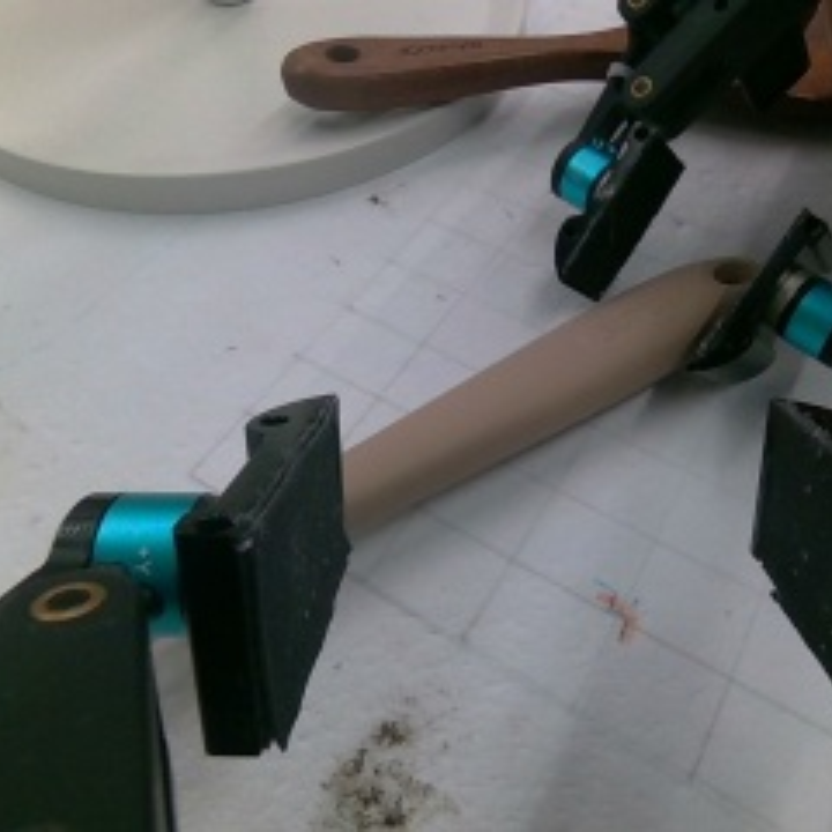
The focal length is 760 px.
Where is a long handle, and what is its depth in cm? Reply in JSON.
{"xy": [615, 351], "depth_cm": 16.9}
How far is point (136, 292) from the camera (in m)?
0.198
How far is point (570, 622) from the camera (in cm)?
14.9
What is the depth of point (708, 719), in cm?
13.9
